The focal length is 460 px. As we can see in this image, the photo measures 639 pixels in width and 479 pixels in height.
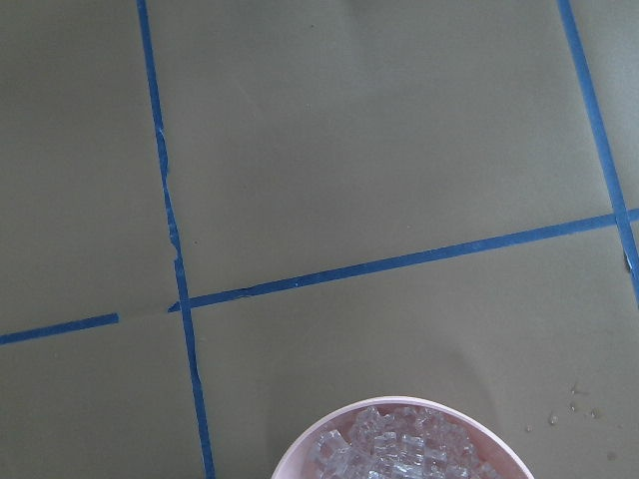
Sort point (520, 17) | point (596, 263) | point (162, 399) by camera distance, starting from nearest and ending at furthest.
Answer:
point (596, 263) < point (520, 17) < point (162, 399)

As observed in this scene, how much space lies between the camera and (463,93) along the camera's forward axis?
0.426 metres

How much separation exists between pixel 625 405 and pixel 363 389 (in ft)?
0.714

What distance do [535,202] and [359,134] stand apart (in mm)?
170

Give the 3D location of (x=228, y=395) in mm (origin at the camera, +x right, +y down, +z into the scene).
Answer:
(-88, 151, 441)

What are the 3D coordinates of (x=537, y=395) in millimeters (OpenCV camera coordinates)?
(185, 135, 394)

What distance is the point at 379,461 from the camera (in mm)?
372

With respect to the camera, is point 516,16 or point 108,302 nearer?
point 516,16

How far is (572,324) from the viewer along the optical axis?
1.295ft

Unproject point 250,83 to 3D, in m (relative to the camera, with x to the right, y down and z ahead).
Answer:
(-0.071, -0.155, 0.463)

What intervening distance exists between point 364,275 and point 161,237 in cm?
20.9

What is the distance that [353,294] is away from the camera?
0.429 m

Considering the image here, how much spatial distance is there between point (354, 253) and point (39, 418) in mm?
367

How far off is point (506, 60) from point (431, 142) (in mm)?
100

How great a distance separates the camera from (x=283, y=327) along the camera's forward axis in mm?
437

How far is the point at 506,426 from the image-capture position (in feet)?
1.300

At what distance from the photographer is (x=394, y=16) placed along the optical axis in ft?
1.454

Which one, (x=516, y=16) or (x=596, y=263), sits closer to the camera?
(x=596, y=263)

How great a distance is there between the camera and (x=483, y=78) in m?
0.424

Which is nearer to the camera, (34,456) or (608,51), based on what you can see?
(608,51)

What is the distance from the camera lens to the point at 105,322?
46.9 centimetres

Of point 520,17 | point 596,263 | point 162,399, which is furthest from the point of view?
point 162,399

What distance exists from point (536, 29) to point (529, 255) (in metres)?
0.207
